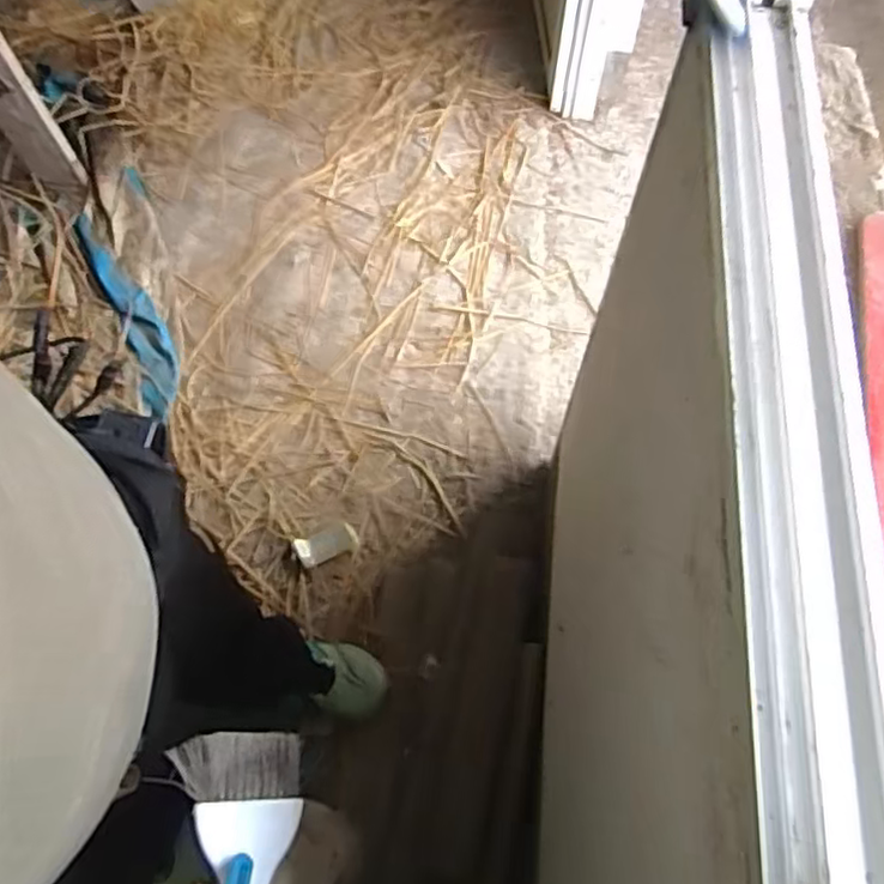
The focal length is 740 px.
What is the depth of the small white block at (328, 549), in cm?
139.9
